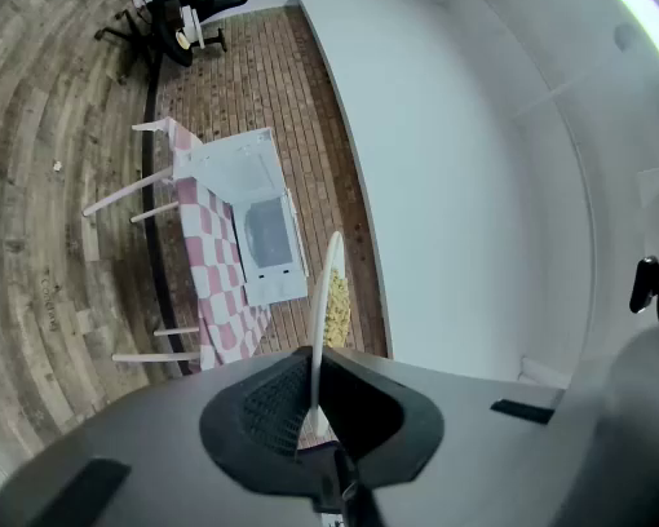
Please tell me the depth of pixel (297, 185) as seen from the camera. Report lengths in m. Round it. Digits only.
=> 1.10
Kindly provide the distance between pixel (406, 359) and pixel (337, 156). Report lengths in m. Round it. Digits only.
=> 1.34
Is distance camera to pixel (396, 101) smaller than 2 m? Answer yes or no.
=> Yes
